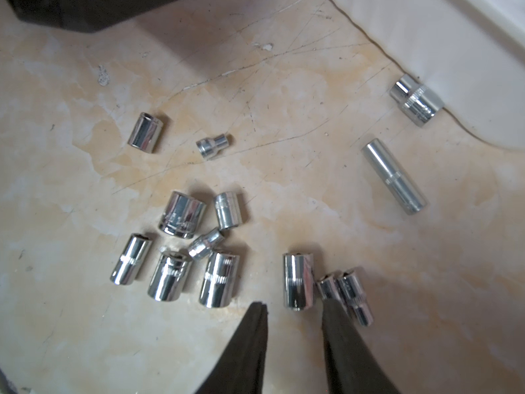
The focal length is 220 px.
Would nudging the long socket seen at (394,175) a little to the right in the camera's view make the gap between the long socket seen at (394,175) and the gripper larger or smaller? larger
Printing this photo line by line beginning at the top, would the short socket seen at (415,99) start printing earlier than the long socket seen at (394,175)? yes
